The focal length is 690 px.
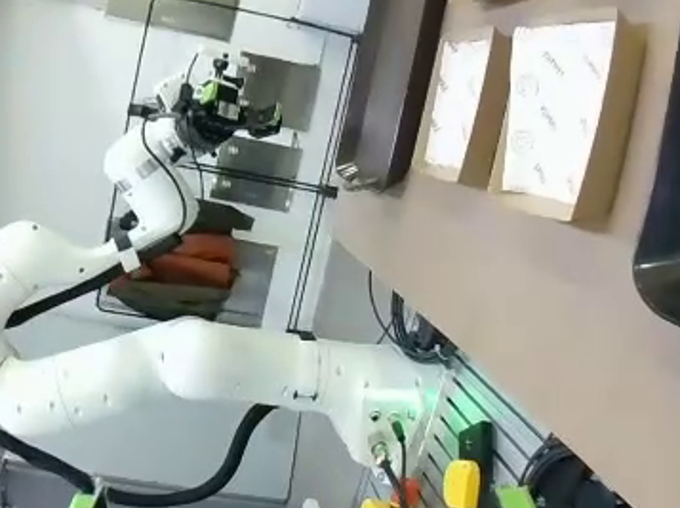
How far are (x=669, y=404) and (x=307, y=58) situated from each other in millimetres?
4231

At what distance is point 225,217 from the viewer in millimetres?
4276

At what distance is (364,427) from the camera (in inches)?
38.61

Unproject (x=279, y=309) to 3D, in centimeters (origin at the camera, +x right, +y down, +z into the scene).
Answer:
(-38.8, 35.2, 439.4)

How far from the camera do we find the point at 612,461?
38.1 cm

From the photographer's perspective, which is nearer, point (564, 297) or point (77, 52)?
point (564, 297)

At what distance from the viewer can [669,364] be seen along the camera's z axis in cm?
35.3

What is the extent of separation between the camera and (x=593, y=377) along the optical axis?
419 mm

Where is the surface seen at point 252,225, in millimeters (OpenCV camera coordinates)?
(-551, -184, 4341)

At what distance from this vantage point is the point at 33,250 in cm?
93.5

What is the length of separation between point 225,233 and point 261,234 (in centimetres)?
23.2

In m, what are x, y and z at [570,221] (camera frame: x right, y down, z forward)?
(0.165, -0.025, 0.476)

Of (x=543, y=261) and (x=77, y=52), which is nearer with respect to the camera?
(x=543, y=261)

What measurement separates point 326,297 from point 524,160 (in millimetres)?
3825

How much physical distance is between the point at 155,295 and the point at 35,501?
5.236 ft

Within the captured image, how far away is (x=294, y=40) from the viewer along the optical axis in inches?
169.71

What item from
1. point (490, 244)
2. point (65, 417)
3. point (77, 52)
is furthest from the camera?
point (77, 52)

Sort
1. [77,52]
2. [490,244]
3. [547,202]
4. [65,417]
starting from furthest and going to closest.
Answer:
[77,52] > [65,417] > [490,244] > [547,202]

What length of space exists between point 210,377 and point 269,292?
3.48 m

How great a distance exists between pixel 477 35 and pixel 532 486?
0.45 metres

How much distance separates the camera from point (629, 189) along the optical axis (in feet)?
1.37

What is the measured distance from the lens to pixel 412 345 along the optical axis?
3.253 ft
